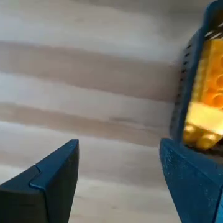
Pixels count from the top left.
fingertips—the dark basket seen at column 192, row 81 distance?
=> The fingertips are 6.7 cm from the dark basket seen at column 192, row 81.
